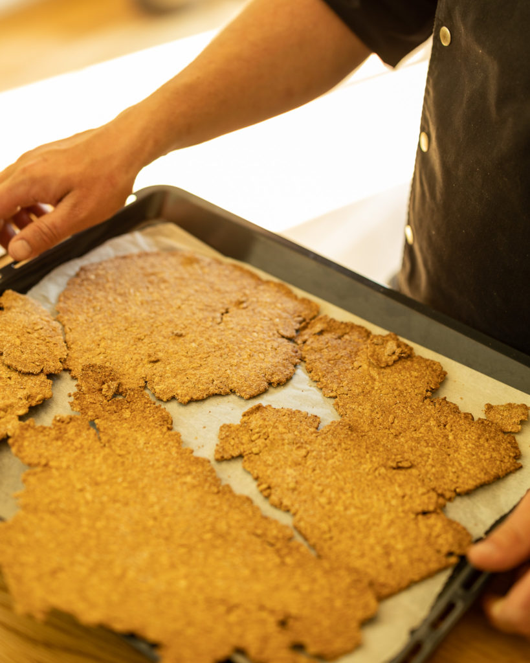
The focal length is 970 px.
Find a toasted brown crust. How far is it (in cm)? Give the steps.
Pixel: (182, 325)
Endpoints: (57, 307), (294, 337)
Size in the image = √((294 - 57)² + (337 - 307)²) = 239 px
Actual size ≈ 19.0 cm
Depth = focal length · actual size / size in the image = 970 · 19.0 / 239 = 77.1 cm
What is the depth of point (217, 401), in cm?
71.6
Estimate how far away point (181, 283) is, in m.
0.807
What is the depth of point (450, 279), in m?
0.770
